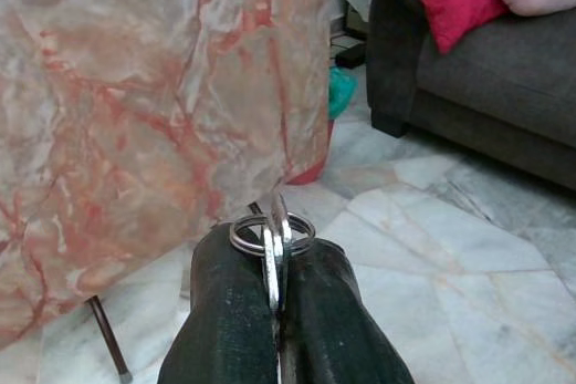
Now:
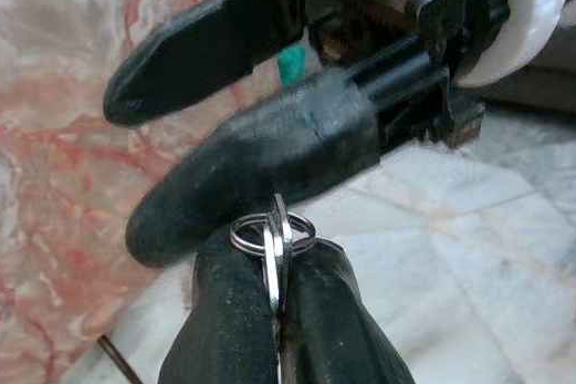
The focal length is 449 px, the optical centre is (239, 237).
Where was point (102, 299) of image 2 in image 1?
[105, 259]
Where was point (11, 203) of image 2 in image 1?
[47, 139]
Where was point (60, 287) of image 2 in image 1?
[69, 234]
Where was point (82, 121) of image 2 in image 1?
[134, 81]
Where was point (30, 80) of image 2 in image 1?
[97, 28]
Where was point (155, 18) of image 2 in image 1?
[227, 4]
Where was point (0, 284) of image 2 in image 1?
[15, 215]
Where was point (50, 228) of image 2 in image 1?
[76, 175]
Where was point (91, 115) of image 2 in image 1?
[143, 79]
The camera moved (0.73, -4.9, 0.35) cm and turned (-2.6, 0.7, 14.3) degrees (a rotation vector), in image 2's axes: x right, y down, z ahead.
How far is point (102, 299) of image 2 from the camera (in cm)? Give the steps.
In image 1: (105, 259)
Lens distortion: small
Without the rotation = (105, 259) rotated by (2.6, -0.7, -14.3) degrees = (107, 272)
Disparity in y = 272 − 299 = -27 px
Pixels from centre = 272 − 237 = 35 px
Depth = (focal length × move down − pixels from centre × move ahead) / disparity = (449 × (-4.9) − 35 × 0.35) / (-27) = (-2200.1 − 12.25) / (-27) = -2212.35 / (-27) = 81.9 cm
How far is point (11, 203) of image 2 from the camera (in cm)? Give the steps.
In image 1: (47, 139)
Lens distortion: small
Without the rotation = (47, 139) rotated by (2.6, -0.7, -14.3) degrees = (18, 169)
Disparity in y = 169 − 203 = -34 px
Pixels from centre = 169 − 237 = -68 px
Depth = (focal length × move down − pixels from centre × move ahead) / disparity = (449 × (-4.9) − (-68) × 0.35) / (-34) = (-2200.1 − (-23.8)) / (-34) = -2176.3 / (-34) = 64.0 cm
